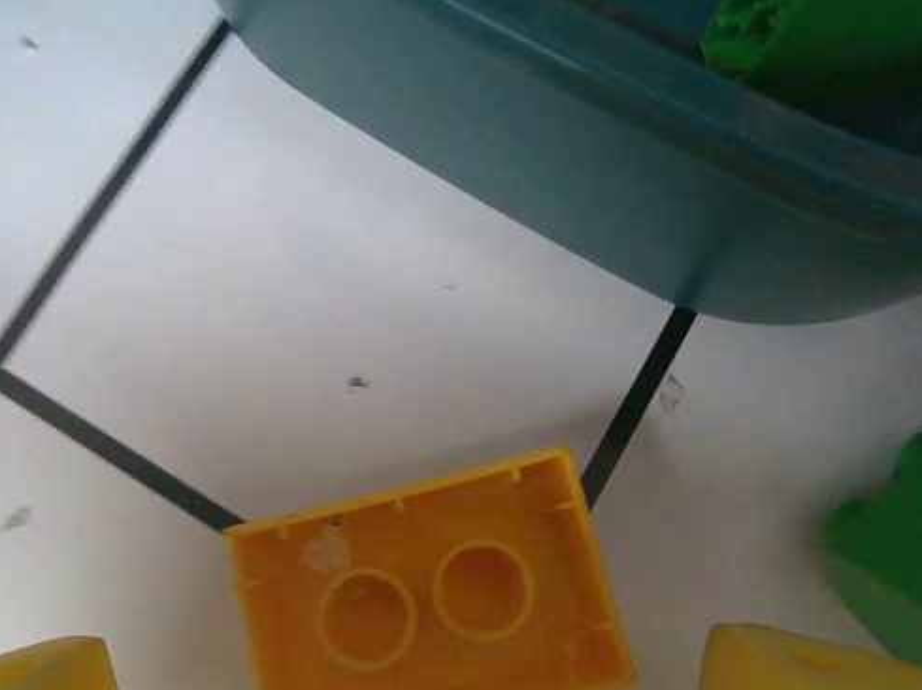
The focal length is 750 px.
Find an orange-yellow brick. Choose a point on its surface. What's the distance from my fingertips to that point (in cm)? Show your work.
Where the fingertips would meet: at (404, 671), depth ≈ 9.3 cm
Orange-yellow brick: at (427, 606), depth ≈ 10.0 cm
Forward = object depth - fingertip depth = 10.0 - 9.3 = 0.7 cm
Right of the fingertips ≈ 0.3 cm
Down from the fingertips ≈ -0.6 cm
Total distance = √(forward² + right² + down²) = √(0.7² + 0.3² + (-0.6)²) = 1.0 cm
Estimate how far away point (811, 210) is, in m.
0.066
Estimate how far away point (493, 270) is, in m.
0.129
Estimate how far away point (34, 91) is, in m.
0.141
